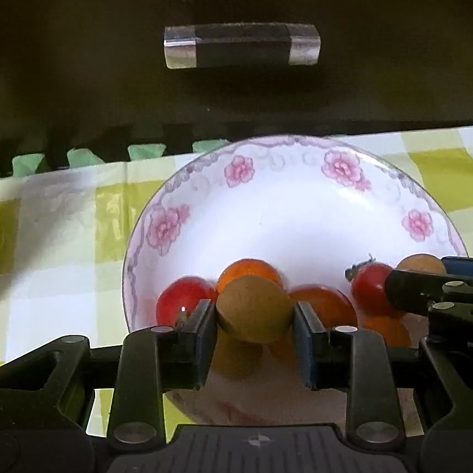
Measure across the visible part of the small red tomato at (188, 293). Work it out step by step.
True size ≈ 2.9 cm
Edge pixels: (155, 314), (208, 282)
Size in the image = √((208 − 155)² + (314 − 282)²) = 62 px
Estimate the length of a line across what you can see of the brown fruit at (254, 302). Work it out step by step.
True size ≈ 2.4 cm
Edge pixels: (249, 342), (258, 276)
Size in the image = √((258 − 249)² + (342 − 276)²) = 67 px
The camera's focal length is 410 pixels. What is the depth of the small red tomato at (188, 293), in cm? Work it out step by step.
Depth = focal length × true size ÷ size in the image = 410 × 2.9 ÷ 62 = 19.2 cm
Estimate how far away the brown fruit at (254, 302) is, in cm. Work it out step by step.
Depth = focal length × true size ÷ size in the image = 410 × 2.4 ÷ 67 = 14.7 cm
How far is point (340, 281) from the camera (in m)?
0.23
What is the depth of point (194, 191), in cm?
23.5
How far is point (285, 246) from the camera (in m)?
0.24
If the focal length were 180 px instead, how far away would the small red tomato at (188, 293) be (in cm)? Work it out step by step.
Depth = focal length × true size ÷ size in the image = 180 × 2.9 ÷ 62 = 8.4 cm
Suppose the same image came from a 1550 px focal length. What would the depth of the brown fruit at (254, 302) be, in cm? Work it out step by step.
Depth = focal length × true size ÷ size in the image = 1550 × 2.4 ÷ 67 = 55.5 cm
